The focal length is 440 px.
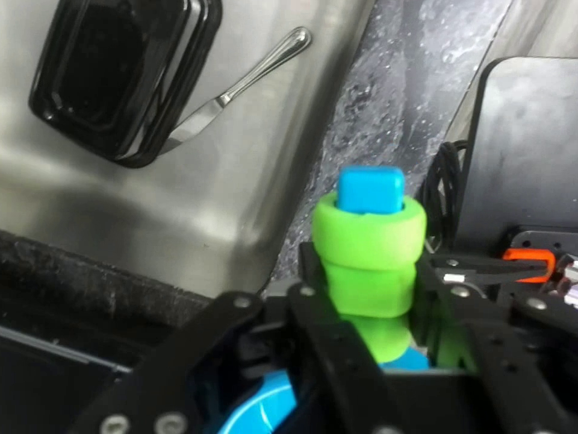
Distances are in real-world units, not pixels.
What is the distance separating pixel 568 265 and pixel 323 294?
340mm

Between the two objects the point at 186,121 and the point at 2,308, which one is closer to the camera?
the point at 2,308

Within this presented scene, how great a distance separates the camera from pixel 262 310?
12.0 cm

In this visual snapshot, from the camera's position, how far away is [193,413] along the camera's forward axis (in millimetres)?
85

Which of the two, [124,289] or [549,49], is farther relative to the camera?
[549,49]

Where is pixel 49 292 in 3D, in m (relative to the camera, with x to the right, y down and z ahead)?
(-0.221, 0.069, 0.402)

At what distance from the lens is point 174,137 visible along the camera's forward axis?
1.601 ft

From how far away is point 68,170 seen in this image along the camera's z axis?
1.641 ft

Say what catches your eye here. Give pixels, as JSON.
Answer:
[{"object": "blue pan", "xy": [262, 405]}]

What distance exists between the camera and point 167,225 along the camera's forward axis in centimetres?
50.6

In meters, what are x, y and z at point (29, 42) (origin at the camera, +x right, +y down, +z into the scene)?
(-0.272, -0.183, 0.460)

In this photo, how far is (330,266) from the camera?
147 mm

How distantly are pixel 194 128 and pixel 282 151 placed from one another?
9.9 centimetres

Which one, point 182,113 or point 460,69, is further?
point 182,113

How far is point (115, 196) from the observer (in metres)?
0.505

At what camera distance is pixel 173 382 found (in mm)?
89

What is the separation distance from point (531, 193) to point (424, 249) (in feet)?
0.338

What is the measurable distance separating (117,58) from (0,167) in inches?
7.68
